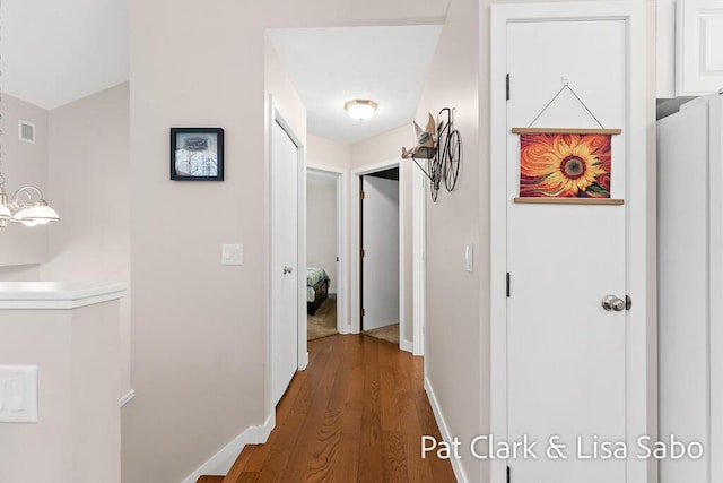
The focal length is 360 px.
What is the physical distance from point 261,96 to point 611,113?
1.73 m

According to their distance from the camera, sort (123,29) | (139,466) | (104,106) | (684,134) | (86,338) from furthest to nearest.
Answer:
(104,106) > (123,29) > (139,466) > (684,134) > (86,338)

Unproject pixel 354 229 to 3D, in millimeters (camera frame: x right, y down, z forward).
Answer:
(-88, -149, 4324)

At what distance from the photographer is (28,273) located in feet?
10.2

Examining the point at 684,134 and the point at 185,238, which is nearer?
the point at 684,134

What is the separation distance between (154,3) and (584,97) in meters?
2.34

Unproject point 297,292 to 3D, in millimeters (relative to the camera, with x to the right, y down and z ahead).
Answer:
(-571, 455, 3221)

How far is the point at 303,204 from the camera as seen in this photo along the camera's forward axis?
334 cm

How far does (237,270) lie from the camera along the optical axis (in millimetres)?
2096

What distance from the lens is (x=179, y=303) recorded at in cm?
210

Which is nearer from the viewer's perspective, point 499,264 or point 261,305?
point 499,264

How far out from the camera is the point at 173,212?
2.10 meters

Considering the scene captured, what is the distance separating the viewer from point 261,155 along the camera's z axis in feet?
6.85

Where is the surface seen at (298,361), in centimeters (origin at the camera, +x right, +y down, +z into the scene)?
(-56, 106, 320)

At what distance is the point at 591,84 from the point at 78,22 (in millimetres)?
3068

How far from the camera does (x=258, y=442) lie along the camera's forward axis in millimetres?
2070

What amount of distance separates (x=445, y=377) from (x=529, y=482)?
0.73 m

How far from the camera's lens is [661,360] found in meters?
1.39

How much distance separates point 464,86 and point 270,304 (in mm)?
1617

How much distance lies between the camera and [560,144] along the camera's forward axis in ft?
4.51

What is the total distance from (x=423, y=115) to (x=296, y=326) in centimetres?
209

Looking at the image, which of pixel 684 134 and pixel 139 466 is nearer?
pixel 684 134

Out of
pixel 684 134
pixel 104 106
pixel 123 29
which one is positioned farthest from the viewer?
pixel 104 106
